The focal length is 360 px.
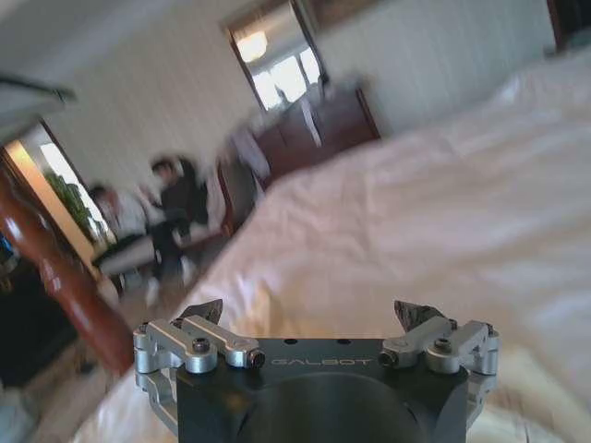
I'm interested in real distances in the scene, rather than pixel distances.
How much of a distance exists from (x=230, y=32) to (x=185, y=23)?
0.471 m

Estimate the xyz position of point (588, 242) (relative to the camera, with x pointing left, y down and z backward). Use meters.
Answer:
(-0.377, 0.023, -0.453)

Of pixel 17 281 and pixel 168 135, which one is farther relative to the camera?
pixel 168 135

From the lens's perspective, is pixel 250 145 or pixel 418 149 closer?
pixel 418 149

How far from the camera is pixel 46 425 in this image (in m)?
2.037

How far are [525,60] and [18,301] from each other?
4.670 m

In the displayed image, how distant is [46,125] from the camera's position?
4097 mm

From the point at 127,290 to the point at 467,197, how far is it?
3.939 metres

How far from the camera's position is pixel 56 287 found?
0.823 metres

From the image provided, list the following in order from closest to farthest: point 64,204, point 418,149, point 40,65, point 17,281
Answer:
1. point 418,149
2. point 17,281
3. point 40,65
4. point 64,204

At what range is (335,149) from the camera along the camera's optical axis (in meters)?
3.126

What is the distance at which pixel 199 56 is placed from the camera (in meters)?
3.512

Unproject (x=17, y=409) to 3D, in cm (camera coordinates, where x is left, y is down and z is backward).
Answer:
(157.4, 106.9, -206.0)

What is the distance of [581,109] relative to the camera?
0.849 m

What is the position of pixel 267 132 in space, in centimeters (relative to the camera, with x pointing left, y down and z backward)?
(20.8, -80.6, -318.4)

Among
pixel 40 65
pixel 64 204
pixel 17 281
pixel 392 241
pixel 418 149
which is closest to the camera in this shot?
pixel 392 241

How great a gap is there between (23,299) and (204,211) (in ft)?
5.380

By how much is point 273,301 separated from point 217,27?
347.5cm

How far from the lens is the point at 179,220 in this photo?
3.530 metres

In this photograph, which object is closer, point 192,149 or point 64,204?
point 192,149

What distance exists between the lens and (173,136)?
386.9 centimetres

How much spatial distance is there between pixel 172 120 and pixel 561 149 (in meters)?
3.700

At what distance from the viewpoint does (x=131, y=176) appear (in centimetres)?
414.5
